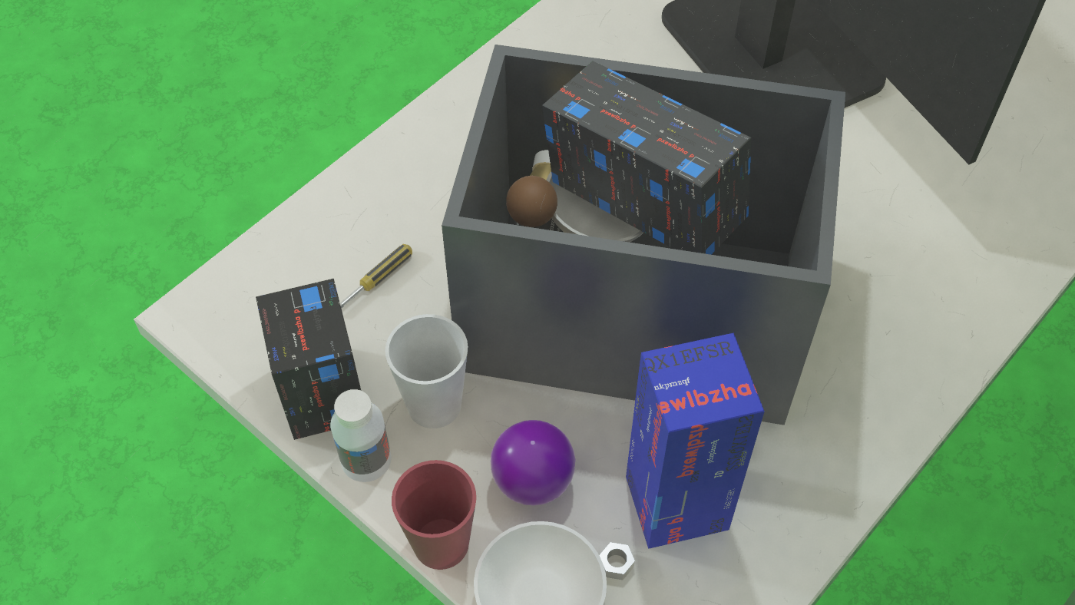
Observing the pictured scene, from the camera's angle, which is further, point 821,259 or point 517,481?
point 517,481

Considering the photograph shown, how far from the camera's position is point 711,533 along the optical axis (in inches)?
42.46

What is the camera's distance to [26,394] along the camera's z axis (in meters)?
2.011

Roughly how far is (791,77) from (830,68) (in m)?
0.046

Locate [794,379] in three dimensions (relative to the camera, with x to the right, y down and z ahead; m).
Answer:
(0.217, 0.065, 1.073)

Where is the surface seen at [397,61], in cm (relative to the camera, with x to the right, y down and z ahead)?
(-26.6, -45.9, 241.7)

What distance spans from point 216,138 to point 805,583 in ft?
5.192

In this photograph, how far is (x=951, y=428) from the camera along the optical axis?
1.137 meters

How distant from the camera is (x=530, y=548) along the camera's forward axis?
41.79 inches

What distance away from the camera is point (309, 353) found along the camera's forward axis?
104.7cm

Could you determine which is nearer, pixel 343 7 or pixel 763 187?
pixel 763 187

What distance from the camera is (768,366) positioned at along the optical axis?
3.492 ft

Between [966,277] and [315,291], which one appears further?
[966,277]

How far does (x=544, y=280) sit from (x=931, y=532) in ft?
3.574

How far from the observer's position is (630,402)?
3.777ft

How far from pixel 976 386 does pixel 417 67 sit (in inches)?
58.64

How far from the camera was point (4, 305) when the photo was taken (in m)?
2.106
